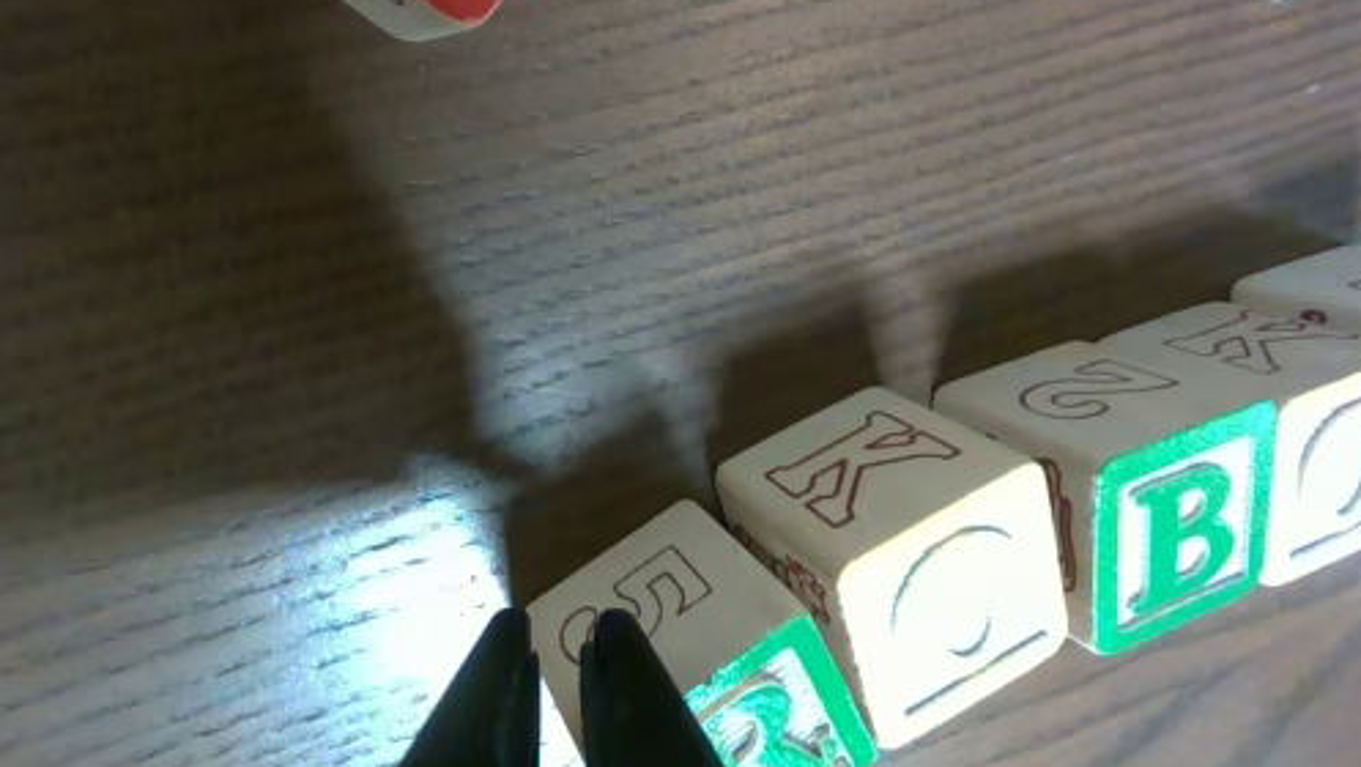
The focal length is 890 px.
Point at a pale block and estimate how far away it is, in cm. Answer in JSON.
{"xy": [1154, 458], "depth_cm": 11.0}
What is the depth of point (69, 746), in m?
0.11
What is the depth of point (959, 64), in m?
0.12
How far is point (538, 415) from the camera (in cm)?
11.5
